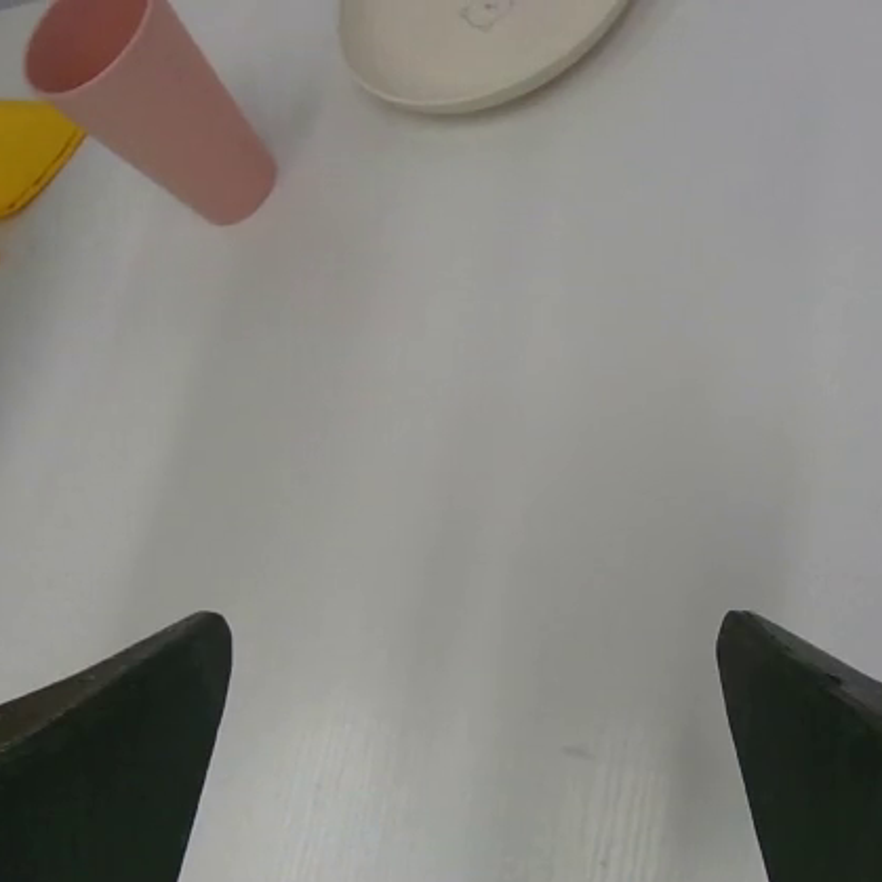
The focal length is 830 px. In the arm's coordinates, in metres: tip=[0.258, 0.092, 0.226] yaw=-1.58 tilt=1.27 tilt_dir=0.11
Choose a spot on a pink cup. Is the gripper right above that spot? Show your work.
Pink cup: pixel (121, 64)
Where the gripper would land: (662, 742)
Error right in the image ≈ -0.223 m
Error up in the image ≈ 0.319 m
Image right, in the arm's axes = (cos(yaw), sin(yaw)) = (cos(-1.58), sin(-1.58)) = (-0.009, -1.000)
Image up, in the arm's axes = (-sin(yaw), cos(yaw)) = (1.000, -0.009)
Move = error right × image right + error up × image up = -0.223 × (-0.009, -1.000) + 0.319 × (1.000, -0.009) = (0.321, 0.220) m
Goal = tip + move = (0.258, 0.092) + (0.321, 0.220) = (0.579, 0.312) m
Length of the move = √(0.321² + 0.220²) = 0.389 m
Lined up (within 0.02 m)? 0.389 ≥ 0.02, so no
